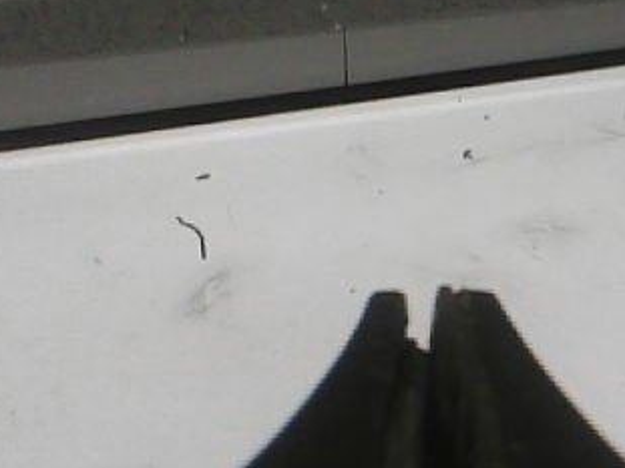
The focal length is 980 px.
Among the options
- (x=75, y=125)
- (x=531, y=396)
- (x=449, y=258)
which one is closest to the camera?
(x=531, y=396)

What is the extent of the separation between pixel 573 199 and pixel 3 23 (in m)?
0.311

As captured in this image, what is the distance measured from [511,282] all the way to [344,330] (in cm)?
8.6

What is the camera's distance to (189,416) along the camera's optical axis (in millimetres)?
445

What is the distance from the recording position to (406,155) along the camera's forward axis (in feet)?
1.824

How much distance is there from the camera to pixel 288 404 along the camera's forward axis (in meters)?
0.445

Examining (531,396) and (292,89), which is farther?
(292,89)

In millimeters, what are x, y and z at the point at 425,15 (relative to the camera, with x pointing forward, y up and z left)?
(553, 125, -64)

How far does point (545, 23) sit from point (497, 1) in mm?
41

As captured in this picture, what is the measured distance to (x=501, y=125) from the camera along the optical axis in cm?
56.9

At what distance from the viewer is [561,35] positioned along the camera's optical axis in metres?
0.583

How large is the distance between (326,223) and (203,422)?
5.04 inches

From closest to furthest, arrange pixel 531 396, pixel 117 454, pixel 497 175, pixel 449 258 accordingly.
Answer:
pixel 531 396, pixel 117 454, pixel 449 258, pixel 497 175

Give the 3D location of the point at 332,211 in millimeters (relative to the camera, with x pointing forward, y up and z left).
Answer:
(528, 12, -11)

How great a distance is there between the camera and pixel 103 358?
0.471 meters

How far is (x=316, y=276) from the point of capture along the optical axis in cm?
49.7

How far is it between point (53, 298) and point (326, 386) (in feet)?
1.384

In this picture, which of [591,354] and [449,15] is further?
[449,15]

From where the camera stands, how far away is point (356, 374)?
99 mm

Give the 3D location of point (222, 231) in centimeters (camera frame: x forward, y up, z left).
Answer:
(52.3, 0.1, 4.6)

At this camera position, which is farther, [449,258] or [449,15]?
[449,15]

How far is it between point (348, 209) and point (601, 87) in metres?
0.187

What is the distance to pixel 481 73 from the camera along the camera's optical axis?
1.963ft
